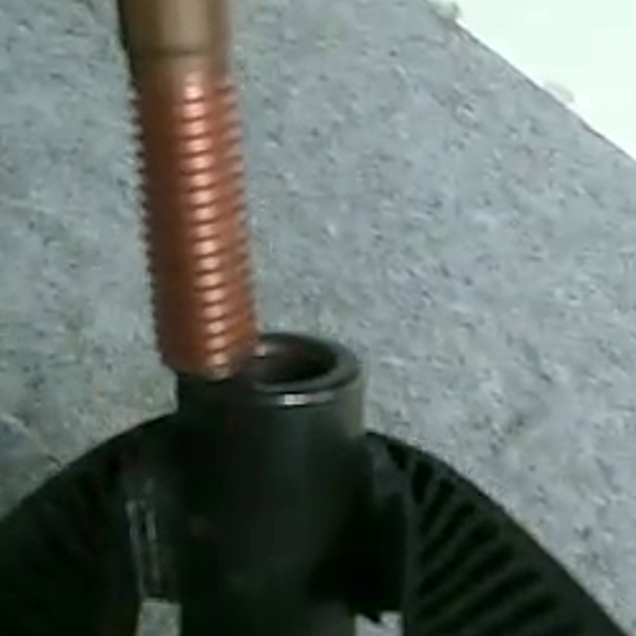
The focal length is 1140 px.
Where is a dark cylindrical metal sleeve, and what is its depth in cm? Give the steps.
Pixel: (273, 454)
Opposite edges: (186, 526), (347, 526)
Size in the image = 347 - 186 = 161 px
Actual size ≈ 1.5 cm
Depth = focal length × actual size / size in the image = 1140 × 1.5 / 161 = 10.6 cm
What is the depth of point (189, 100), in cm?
10.2
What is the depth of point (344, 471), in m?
0.105
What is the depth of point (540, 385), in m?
0.336
